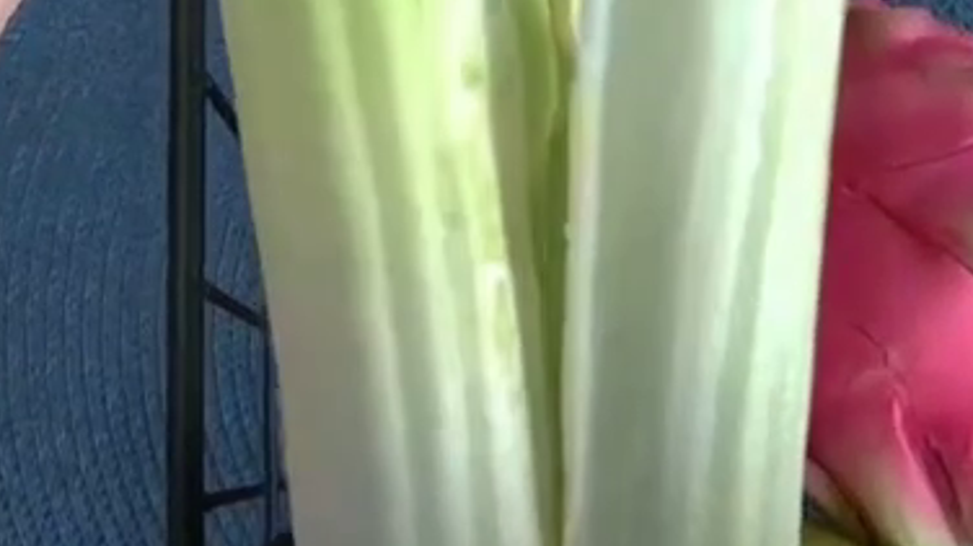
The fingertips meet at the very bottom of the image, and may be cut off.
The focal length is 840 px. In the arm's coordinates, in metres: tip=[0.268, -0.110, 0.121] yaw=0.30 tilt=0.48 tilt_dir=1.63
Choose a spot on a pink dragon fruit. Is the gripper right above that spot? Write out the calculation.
Pink dragon fruit: at (938, 322)
Going straight down, the gripper lands at: (516, 540)
Gap right in the picture ~ 0.097 m
Gap up in the picture ~ 0.041 m
Picture right, in the arm's axes = (cos(yaw), sin(yaw)) = (cos(0.30), sin(0.30)) = (0.955, 0.296)
Picture up, in the arm's axes = (-sin(yaw), cos(yaw)) = (-0.296, 0.955)
Move = gap right * picture right + gap up * picture up = 0.097 * (0.955, 0.296) + 0.041 * (-0.296, 0.955) = (0.080, 0.068) m
Target = tip + move = (0.268, -0.110) + (0.080, 0.068) = (0.348, -0.042) m
Distance to move = sqrt(0.080**2 + 0.068**2) = 0.105 m
Lined up (within 0.02 m)? 0.105 >= 0.02, so no
